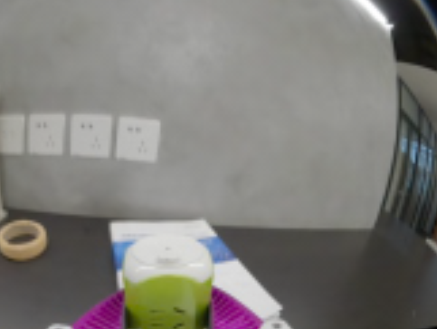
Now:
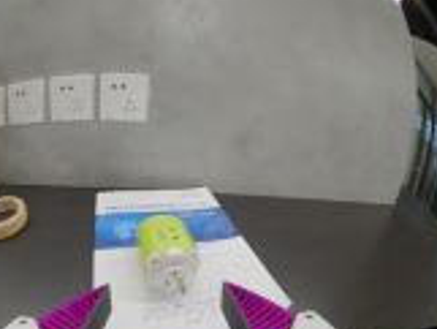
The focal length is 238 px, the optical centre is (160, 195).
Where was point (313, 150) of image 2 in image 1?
[296, 187]
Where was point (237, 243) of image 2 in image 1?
[234, 265]
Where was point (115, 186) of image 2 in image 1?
[124, 216]
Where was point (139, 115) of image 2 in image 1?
[150, 156]
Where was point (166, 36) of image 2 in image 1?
[177, 87]
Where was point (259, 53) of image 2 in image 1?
[253, 104]
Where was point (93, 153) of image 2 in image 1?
[106, 187]
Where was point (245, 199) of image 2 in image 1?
[236, 230]
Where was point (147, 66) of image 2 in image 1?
[159, 112]
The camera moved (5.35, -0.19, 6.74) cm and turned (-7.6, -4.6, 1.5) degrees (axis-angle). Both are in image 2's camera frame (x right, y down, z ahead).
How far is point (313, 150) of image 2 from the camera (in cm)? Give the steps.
Match in image 1: (296, 187)
Lens distortion: too large to triangulate
Depth by eye: about 45.7 cm
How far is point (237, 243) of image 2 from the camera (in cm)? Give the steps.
Match in image 1: (234, 265)
Lens distortion: too large to triangulate
Depth by eye: about 32.7 cm
